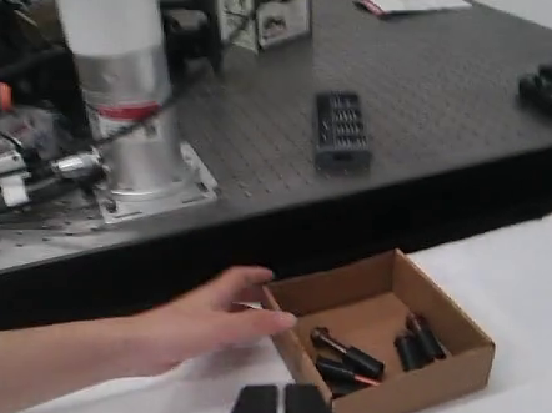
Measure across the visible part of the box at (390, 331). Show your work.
True size ≈ 15.9 cm
Edge pixels: (287, 366), (460, 308)
Size in pixels = √((460 − 287)² + (366 − 308)²) = 182 px
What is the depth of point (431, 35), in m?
1.120
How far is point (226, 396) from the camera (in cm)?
53.5
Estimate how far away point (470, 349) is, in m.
0.531
